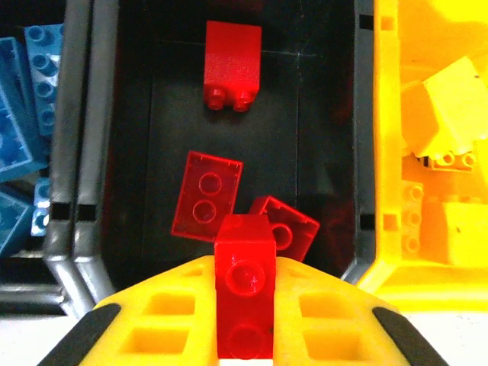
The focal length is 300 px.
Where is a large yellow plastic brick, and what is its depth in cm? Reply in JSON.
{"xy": [444, 108], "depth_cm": 15.0}
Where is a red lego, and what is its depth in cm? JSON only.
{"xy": [232, 46], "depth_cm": 16.9}
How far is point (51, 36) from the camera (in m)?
0.167
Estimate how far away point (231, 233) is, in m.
0.079
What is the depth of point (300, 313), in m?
0.063
